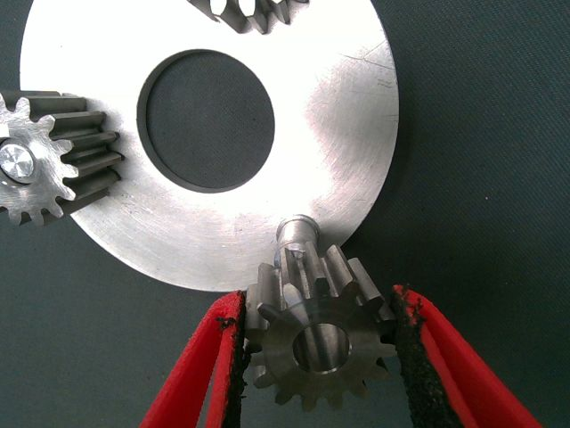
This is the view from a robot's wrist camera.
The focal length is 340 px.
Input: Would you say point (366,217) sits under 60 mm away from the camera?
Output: no
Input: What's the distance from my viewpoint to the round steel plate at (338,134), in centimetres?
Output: about 12 cm
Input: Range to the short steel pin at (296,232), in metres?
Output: about 0.12 m
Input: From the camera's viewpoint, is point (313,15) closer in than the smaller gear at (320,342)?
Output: no
